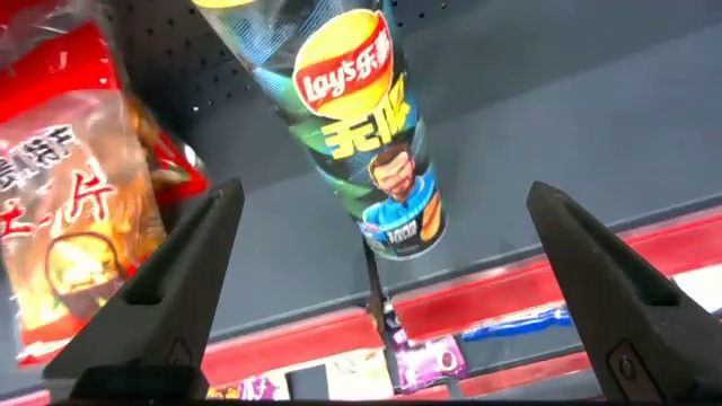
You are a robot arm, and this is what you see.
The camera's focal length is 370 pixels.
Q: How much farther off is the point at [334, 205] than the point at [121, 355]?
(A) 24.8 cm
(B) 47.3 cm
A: A
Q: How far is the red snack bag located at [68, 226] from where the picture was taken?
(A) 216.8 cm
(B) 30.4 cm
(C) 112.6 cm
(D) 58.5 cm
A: B
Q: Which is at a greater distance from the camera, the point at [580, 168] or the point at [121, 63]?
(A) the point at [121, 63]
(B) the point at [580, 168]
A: A
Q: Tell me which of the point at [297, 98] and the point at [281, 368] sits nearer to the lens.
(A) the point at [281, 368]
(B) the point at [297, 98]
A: B
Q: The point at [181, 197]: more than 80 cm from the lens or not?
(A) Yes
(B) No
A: B
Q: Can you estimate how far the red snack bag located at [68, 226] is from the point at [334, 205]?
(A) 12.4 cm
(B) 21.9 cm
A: B
